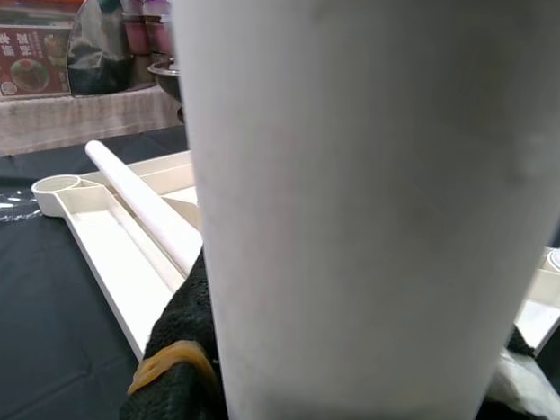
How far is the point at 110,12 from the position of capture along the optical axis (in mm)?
1094

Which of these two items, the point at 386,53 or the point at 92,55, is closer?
the point at 386,53

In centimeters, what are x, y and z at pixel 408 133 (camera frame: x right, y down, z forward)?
(1.6, -1.0, 4.5)

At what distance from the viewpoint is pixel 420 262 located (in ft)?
0.165

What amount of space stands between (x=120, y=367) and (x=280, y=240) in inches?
10.32

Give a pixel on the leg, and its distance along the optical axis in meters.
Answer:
[355, 202], 0.048 meters

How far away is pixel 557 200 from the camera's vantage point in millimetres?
51

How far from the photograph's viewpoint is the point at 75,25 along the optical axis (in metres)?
1.040

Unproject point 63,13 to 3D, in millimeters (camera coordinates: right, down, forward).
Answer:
(-614, -556, 1019)

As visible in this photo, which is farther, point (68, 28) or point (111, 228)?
point (68, 28)

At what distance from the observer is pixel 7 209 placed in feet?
1.506

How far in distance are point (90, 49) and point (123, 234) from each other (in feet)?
3.103

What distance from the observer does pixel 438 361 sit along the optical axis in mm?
59

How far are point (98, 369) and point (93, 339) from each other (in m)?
0.031

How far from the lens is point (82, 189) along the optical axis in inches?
17.38

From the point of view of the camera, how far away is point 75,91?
1.086m

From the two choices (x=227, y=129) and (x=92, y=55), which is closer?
(x=227, y=129)
